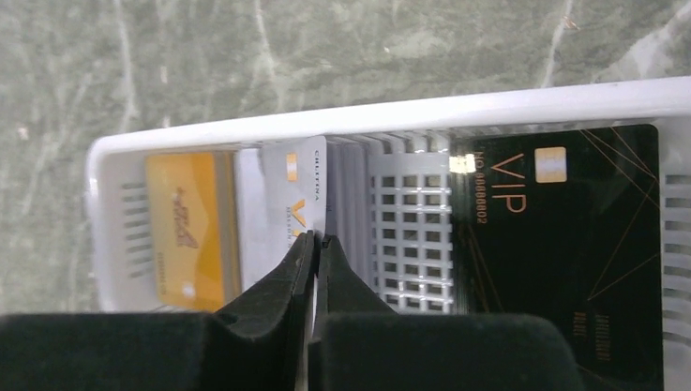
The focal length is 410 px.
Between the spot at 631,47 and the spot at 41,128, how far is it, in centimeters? Approximately 37.8cm.
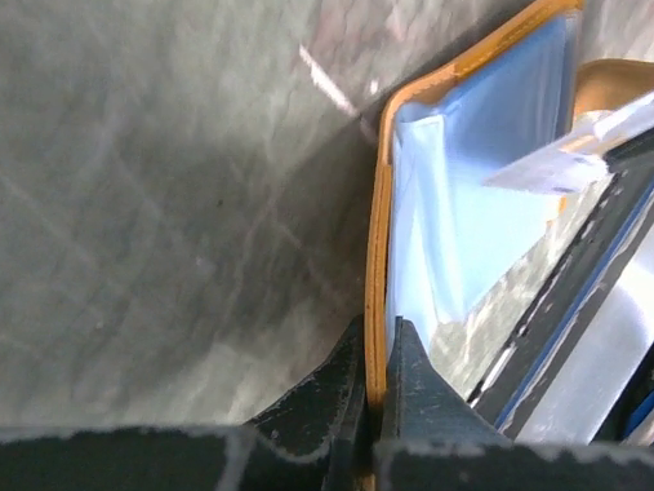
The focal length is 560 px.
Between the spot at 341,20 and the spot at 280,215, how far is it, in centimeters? Approximately 4.6cm.
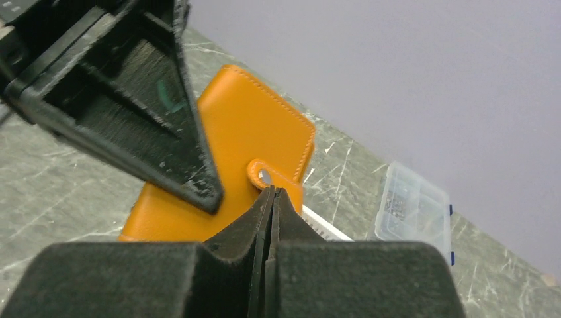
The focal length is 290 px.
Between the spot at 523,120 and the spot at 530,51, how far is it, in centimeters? Approximately 11.6cm.
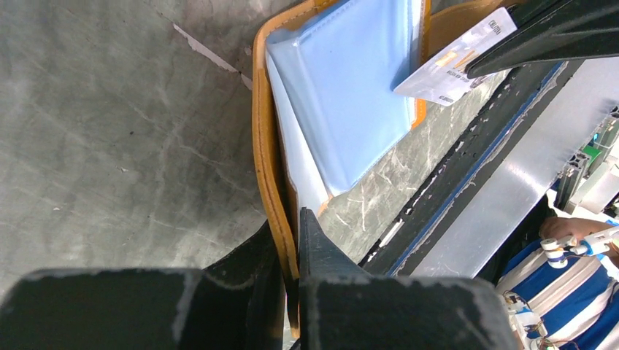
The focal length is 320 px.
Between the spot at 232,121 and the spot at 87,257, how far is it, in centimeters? Approximately 7.4cm.
